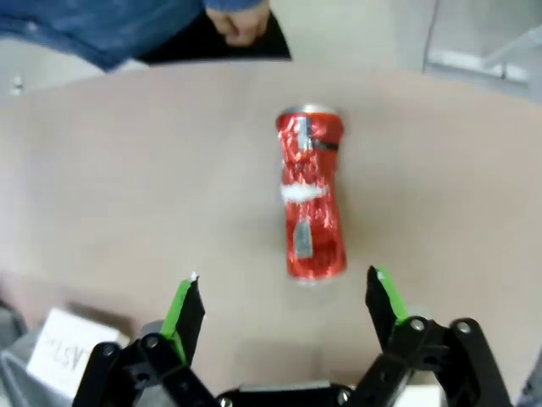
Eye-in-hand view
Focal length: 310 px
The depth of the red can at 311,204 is 0.226 m.
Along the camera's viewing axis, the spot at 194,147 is 0.284 m out.
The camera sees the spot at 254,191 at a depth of 0.279 m.
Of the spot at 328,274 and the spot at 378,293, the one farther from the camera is the spot at 328,274.
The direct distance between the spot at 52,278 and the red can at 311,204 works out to 0.379 m.
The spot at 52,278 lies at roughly 0.356 m from the camera.
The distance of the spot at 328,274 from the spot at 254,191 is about 0.101 m.
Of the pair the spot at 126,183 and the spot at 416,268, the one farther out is the spot at 126,183.
